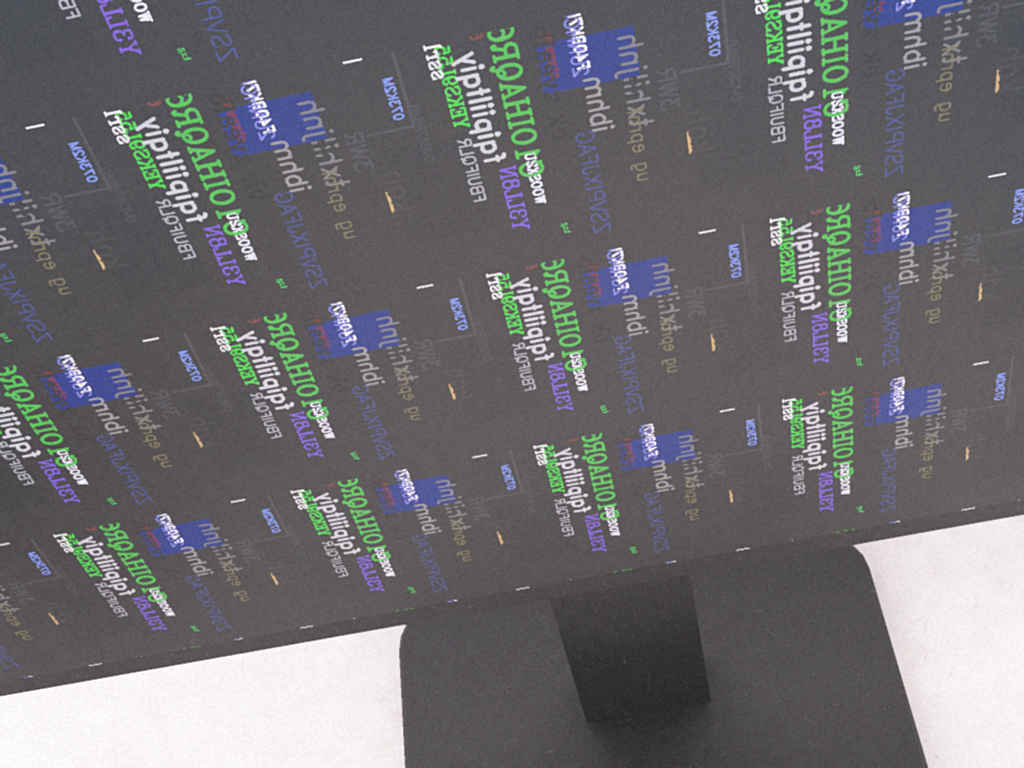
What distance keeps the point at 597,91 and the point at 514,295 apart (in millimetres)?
76

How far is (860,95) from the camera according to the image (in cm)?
40.4

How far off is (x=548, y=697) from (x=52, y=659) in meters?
0.22

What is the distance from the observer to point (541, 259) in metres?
0.44

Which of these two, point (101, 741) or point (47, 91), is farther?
point (101, 741)

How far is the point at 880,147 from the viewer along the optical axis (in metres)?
0.42

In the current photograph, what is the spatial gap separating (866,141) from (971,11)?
45 mm

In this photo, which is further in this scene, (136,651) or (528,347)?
(136,651)

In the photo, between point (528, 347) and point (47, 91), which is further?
point (528, 347)

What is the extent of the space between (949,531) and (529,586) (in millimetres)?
244

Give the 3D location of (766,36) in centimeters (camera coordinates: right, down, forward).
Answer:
(6.4, -8.8, 38.6)

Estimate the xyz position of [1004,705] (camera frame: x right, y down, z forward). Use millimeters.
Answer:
(210, 137, 652)

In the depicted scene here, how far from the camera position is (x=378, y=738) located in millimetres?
695

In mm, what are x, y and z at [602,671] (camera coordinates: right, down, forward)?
(38, 120, 638)

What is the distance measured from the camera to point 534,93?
0.39 meters

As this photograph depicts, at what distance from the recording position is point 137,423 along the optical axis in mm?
476

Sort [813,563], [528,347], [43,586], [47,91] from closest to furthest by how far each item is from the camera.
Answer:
[47,91] → [528,347] → [43,586] → [813,563]

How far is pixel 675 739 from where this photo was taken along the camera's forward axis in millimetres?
658

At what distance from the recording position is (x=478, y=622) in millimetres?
713

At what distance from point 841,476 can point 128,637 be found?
0.27 metres

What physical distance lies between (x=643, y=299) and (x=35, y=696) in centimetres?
43.3

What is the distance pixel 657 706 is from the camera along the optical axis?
0.67 m

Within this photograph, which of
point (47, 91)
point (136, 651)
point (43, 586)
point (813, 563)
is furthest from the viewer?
point (813, 563)
